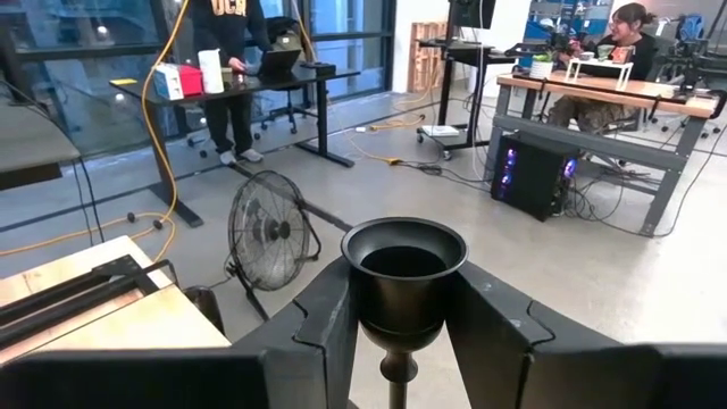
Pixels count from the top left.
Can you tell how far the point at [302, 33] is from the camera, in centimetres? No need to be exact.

394 cm

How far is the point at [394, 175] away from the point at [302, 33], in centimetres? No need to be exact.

201 cm

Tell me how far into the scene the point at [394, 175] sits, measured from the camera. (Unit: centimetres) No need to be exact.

315 cm

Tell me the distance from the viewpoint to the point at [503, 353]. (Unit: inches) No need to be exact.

3 in

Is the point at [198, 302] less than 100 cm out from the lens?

yep

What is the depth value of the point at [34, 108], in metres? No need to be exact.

1.03 m

